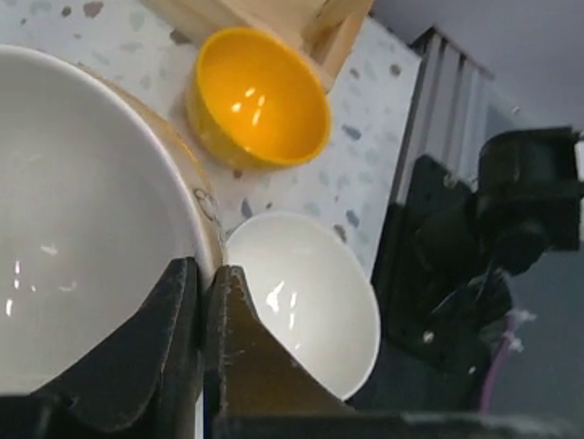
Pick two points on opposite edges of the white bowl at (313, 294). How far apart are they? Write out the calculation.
Actual size ~ 11.4 cm
Opposite edges: (252, 219), (372, 369)
Size in the image = sqrt((372 - 252)**2 + (369 - 219)**2) = 192 px
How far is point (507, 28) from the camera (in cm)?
69.6
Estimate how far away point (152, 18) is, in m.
0.499
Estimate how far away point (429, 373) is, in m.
0.482
